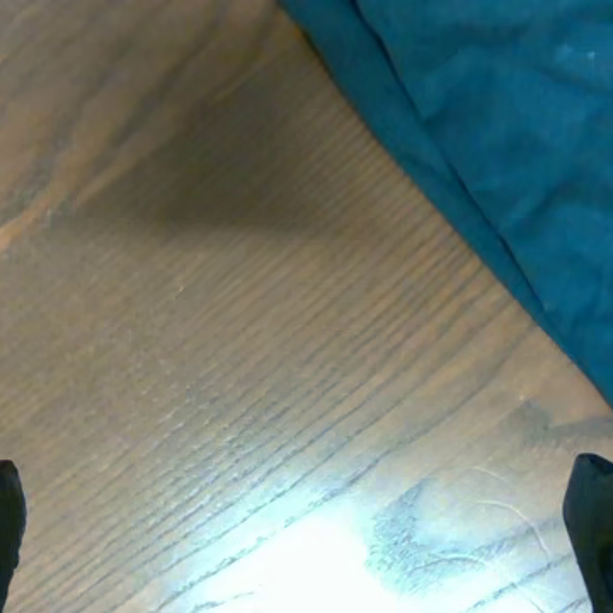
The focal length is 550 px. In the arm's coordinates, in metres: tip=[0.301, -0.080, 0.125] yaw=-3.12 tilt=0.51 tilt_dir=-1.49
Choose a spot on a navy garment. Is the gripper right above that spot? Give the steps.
Navy garment: pixel (610, 128)
Where the gripper would land: (300, 413)
Offset right in the picture ~ 0.129 m
Offset up in the picture ~ 0.120 m
Picture right, in the arm's axes = (cos(yaw), sin(yaw)) = (cos(-3.12), sin(-3.12)) = (-1.000, -0.022)
Picture up, in the arm's axes = (-sin(yaw), cos(yaw)) = (0.022, -1.000)
Move = offset right * picture right + offset up * picture up = 0.129 * (-1.000, -0.022) + 0.120 * (0.022, -1.000) = (-0.126, -0.123) m
New position = tip + move = (0.301, -0.080) + (-0.126, -0.123) = (0.175, -0.203) m
Distance to move = sqrt((-0.126)**2 + (-0.123)**2) = 0.176 m
Lined up (within 0.02 m)? 0.176 >= 0.02, so no
